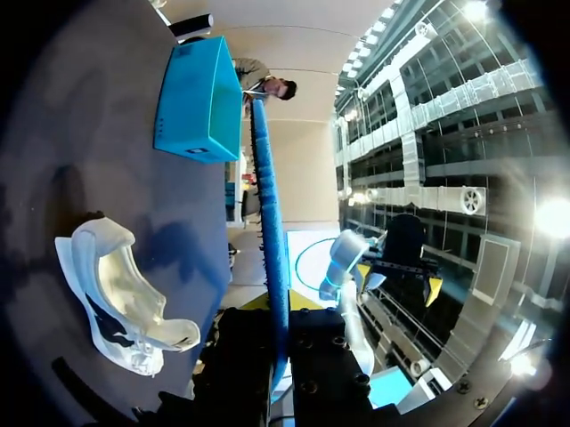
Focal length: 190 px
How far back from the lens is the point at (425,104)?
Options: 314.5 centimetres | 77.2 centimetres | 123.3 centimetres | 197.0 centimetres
314.5 centimetres
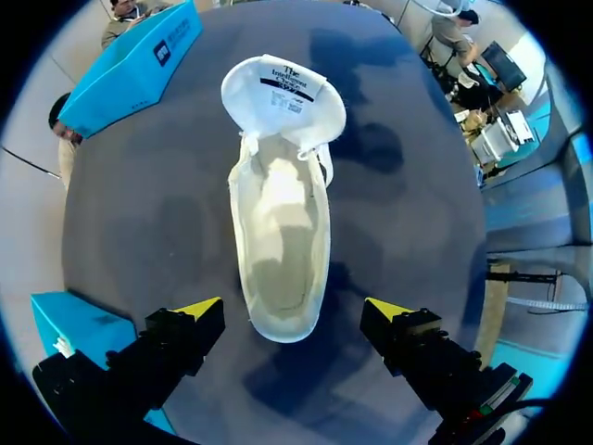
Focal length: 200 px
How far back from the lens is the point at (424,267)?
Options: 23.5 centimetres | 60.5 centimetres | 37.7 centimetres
23.5 centimetres
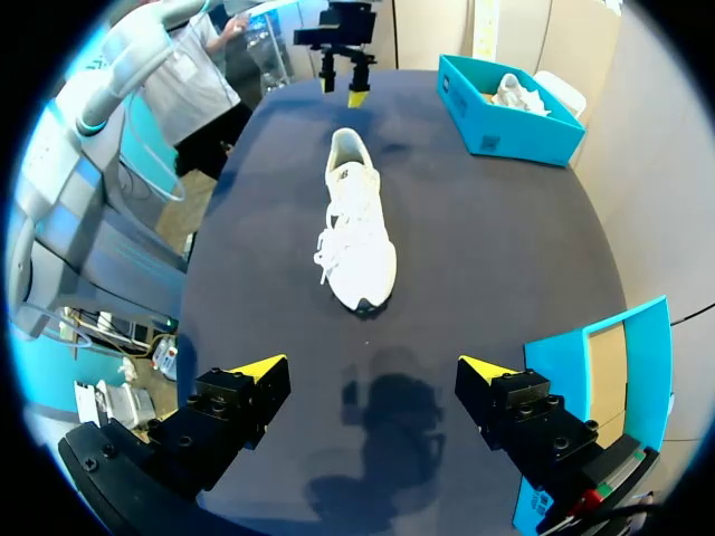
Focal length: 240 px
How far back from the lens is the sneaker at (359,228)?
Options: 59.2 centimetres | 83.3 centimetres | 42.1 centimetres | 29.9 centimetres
29.9 centimetres
